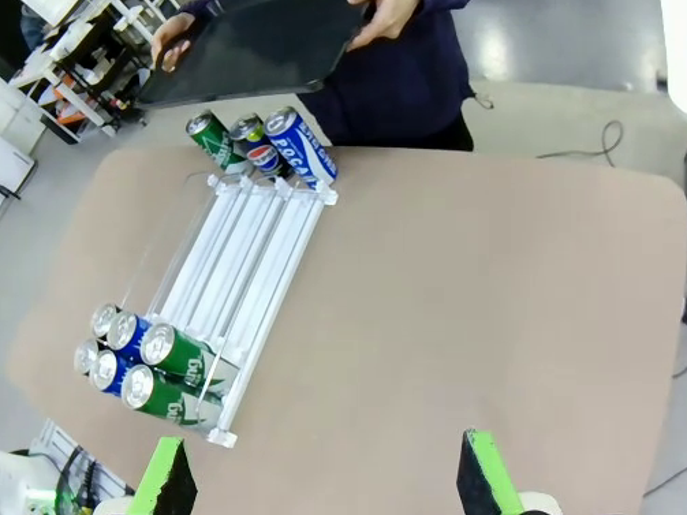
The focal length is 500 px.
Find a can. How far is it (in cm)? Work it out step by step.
Position in the image: (295, 140)
Edge pixels: (287, 160), (316, 137)
Size in the image = sqrt((316 - 287)^2 + (160 - 137)^2) = 37 px
Actual size ≈ 5.1 cm
Distance from the camera = focal length * actual size / size in the image = 500 * 5.1 / 37 = 68.9 cm
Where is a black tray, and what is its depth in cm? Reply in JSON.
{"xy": [276, 37], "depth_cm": 56.3}
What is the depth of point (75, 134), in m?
3.30
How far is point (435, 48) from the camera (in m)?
0.69
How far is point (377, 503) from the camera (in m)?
0.50
